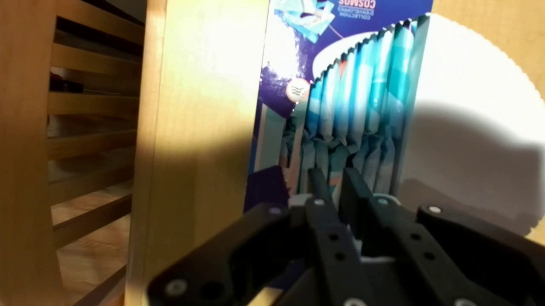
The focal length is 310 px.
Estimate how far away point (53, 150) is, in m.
0.300
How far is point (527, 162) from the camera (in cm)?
18.5
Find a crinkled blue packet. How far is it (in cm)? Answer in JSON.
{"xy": [343, 94], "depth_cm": 19.5}
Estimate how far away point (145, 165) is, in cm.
34.1
